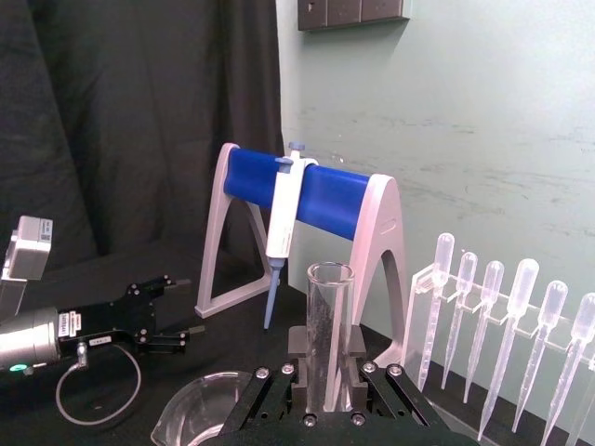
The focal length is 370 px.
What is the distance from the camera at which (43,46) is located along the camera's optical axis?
2.095 feet

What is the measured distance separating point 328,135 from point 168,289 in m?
0.590

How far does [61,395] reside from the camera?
44.8 cm

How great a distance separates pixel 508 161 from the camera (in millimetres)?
645

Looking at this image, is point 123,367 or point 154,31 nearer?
point 123,367

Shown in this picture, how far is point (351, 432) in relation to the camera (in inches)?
3.70

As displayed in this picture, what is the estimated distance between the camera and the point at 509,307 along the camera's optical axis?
1.012 ft

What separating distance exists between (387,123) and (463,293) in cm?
53.6

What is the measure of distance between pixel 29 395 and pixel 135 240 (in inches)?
17.61

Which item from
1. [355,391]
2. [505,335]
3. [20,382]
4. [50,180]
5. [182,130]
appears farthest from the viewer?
[182,130]

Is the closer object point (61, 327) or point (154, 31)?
point (61, 327)

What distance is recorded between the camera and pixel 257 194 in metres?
0.504

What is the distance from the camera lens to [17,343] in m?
0.355

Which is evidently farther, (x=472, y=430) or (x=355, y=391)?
(x=472, y=430)

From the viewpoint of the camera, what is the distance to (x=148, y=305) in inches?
17.25

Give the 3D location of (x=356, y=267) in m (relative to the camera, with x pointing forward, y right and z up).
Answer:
(0.378, 0.061, -0.045)

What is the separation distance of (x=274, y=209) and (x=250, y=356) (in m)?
0.232

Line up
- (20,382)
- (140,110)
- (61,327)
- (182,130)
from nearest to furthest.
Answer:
(61,327) → (20,382) → (140,110) → (182,130)

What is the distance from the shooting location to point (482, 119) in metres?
0.657

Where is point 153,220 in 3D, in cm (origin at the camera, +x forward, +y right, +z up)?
(87.1, -34.1, 0.7)

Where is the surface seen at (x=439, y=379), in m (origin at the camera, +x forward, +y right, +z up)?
(0.478, 0.187, -0.205)

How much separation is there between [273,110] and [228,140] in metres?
0.139

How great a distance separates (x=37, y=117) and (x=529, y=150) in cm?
86.0
